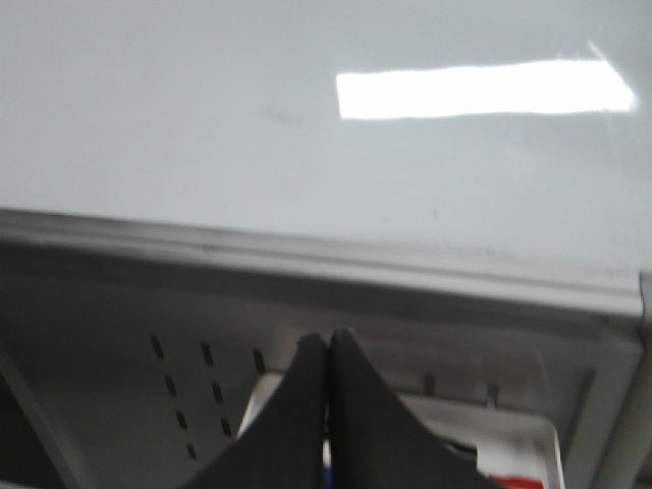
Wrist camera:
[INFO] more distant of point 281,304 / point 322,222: point 281,304
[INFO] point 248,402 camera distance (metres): 0.386
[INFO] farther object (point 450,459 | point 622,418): point 622,418
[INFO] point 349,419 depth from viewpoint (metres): 0.077
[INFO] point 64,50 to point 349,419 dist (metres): 0.288
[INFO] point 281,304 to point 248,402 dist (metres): 0.114
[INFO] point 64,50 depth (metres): 0.283
